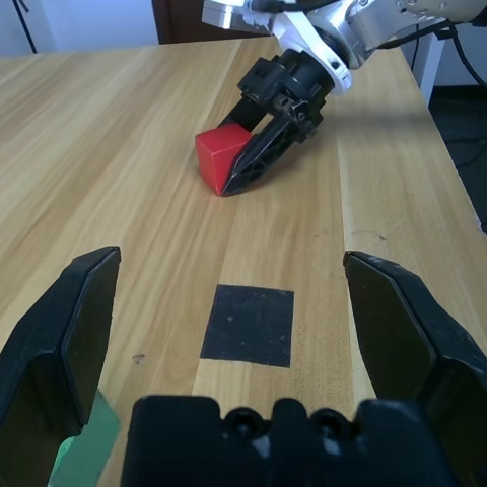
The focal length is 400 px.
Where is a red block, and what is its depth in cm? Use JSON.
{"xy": [218, 144], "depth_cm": 32.9}
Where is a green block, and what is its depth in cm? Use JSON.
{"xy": [82, 456], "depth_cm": 17.3}
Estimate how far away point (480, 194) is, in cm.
155.2
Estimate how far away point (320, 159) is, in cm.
37.9
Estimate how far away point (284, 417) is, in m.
0.06
